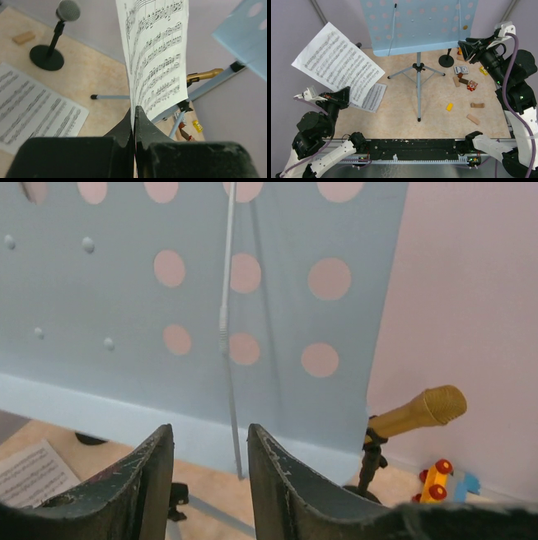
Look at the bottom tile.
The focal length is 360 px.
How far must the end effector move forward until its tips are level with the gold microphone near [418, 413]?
Still 0.175 m.
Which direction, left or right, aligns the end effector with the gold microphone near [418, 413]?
Right for the gold microphone near [418, 413].
